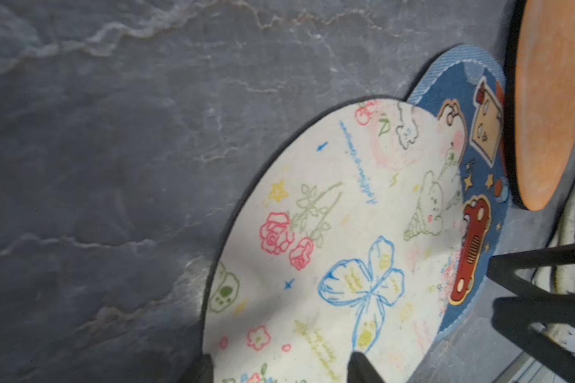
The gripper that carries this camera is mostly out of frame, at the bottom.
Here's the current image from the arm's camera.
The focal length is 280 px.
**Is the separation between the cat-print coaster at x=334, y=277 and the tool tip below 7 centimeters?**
Yes.

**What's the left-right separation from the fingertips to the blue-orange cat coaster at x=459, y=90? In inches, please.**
Right by 4.3 inches.

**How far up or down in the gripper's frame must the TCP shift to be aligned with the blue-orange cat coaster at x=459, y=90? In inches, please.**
Up by 3.0 inches.

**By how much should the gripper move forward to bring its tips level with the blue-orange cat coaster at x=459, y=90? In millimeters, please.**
111 millimeters.

